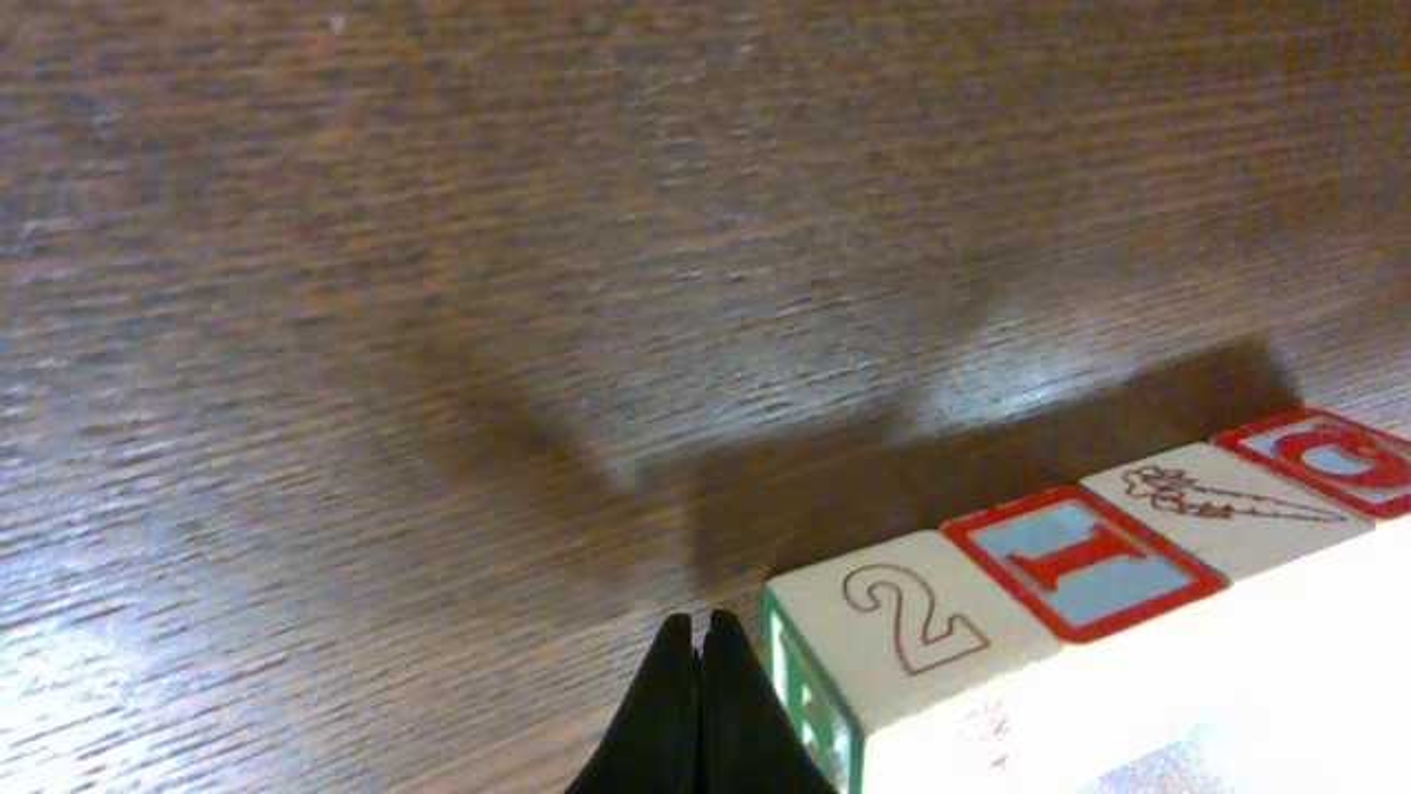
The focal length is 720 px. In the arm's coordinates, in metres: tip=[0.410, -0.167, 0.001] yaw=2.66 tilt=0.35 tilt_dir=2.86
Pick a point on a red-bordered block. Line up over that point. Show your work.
Red-bordered block: pixel (1345, 459)
Going straight down, the gripper lands at: (675, 599)
Offset right in the image ≈ 0.119 m
Offset up in the image ≈ 0.012 m
Image right, in the arm's axes = (cos(yaw), sin(yaw)) = (cos(2.66), sin(2.66)) = (-0.886, 0.463)
Image up, in the arm's axes = (-sin(yaw), cos(yaw)) = (-0.463, -0.886)
Move = offset right × image right + offset up × image up = 0.119 × (-0.886, 0.463) + 0.012 × (-0.463, -0.886) = (-0.111, 0.044) m
Goal = tip + move = (0.410, -0.167) + (-0.111, 0.044) = (0.299, -0.123) m
Distance to move = √((-0.111)² + 0.044²) = 0.119 m
Lined up to begin with (within 0.02 m)? 0.119 ≥ 0.02, so no
